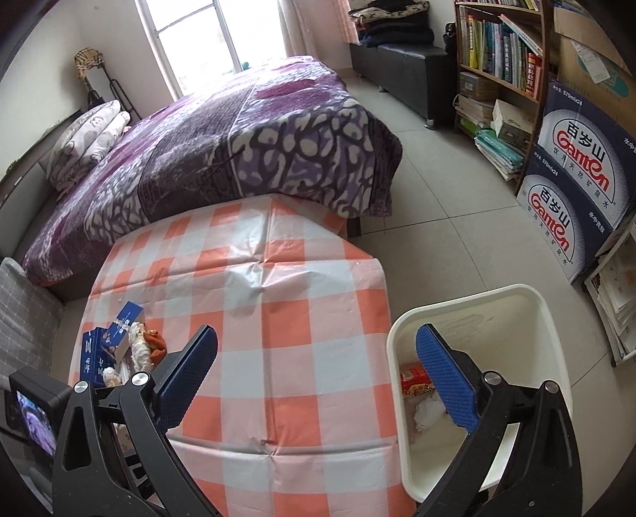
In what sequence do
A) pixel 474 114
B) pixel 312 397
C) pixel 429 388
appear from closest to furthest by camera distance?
1. pixel 312 397
2. pixel 429 388
3. pixel 474 114

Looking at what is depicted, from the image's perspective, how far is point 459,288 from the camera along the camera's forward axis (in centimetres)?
52.0

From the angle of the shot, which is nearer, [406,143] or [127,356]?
[127,356]

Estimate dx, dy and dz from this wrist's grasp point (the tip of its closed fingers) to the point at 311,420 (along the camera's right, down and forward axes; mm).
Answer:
(-7, 122, 75)

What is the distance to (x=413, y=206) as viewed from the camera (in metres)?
0.70

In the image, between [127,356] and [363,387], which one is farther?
[127,356]

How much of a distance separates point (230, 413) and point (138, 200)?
51.3cm

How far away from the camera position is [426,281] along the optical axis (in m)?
0.55

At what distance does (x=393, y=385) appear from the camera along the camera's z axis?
0.687ft

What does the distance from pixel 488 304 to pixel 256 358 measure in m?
0.28

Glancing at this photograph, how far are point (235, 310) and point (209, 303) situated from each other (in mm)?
45

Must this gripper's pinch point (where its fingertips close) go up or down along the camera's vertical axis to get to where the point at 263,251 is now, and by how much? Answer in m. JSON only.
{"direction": "up", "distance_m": 0.048}

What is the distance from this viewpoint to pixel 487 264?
53.6 cm

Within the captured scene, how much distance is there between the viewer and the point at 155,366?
10.05 inches

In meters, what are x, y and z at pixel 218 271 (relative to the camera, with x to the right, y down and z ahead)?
(-0.141, 0.016, 0.328)

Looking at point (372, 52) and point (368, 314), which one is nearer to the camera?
point (368, 314)

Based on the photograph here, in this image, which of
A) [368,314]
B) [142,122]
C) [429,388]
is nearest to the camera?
[368,314]

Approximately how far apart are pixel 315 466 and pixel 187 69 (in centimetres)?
288.0

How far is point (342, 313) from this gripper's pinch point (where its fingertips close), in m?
0.14

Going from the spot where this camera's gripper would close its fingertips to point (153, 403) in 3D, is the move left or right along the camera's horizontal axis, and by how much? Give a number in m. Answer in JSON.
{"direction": "left", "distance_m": 0.057}

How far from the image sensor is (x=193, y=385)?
0.268ft

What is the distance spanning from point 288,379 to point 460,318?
21.9 centimetres

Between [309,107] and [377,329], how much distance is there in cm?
43.3

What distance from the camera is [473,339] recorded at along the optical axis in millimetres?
346

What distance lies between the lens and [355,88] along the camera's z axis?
5.030 ft

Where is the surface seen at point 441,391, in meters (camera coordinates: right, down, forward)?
(0.050, 0.053, 0.080)

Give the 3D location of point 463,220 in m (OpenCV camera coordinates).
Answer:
(0.432, -0.117, 0.633)
